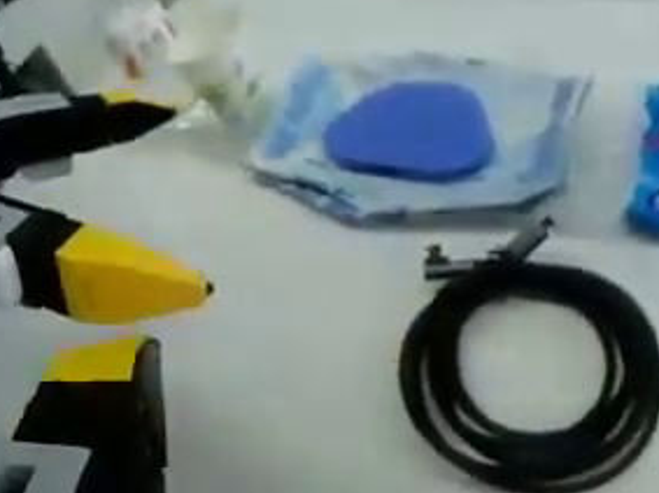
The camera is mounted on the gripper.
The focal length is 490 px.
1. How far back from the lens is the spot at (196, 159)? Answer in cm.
about 39.0 cm
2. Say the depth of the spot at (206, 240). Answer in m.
about 0.328 m
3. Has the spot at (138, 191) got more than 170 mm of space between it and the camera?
yes
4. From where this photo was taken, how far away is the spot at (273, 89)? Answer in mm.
about 376 mm
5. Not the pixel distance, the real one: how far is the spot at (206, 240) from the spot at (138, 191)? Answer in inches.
about 4.5 in
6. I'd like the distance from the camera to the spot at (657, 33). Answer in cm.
about 26.0 cm
